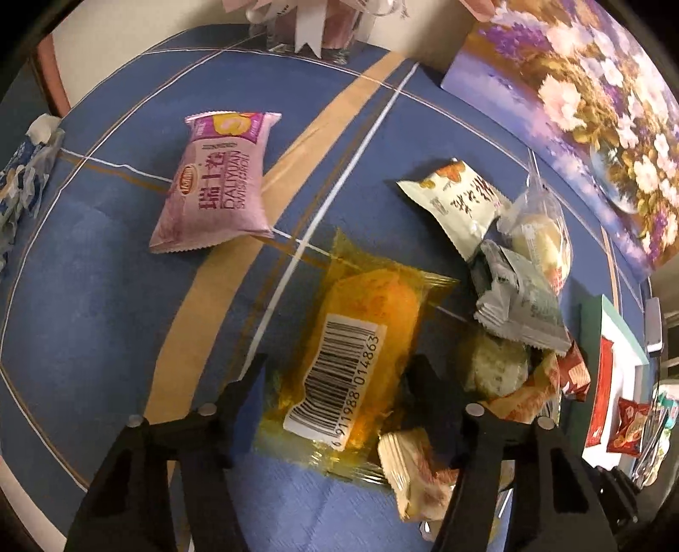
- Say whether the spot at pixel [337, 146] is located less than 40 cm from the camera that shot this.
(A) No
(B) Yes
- (B) Yes
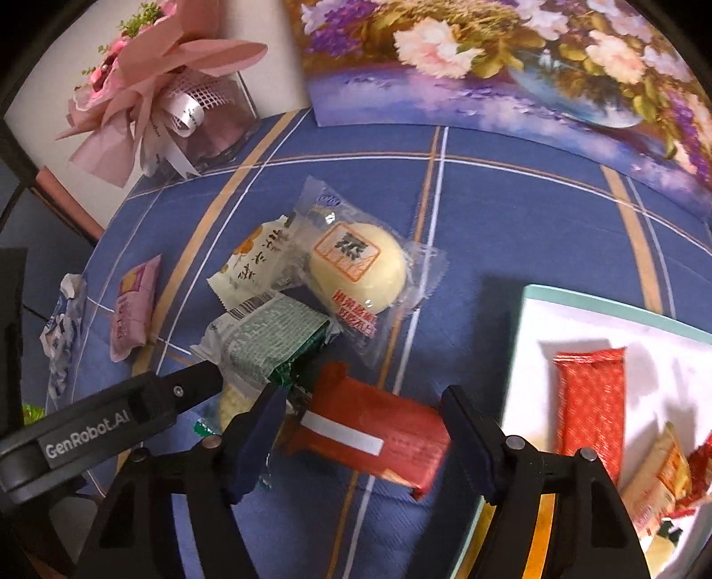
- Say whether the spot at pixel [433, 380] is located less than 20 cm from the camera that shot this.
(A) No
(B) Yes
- (B) Yes
